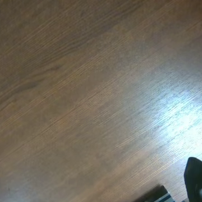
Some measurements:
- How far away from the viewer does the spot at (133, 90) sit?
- ~13.2 in
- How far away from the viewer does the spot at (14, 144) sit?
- ~13.0 in
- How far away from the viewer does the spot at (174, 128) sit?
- ~14.2 in
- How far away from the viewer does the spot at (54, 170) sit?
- ~13.8 in
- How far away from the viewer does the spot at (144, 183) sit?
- ~15.0 in
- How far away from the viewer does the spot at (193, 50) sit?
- ~13.1 in
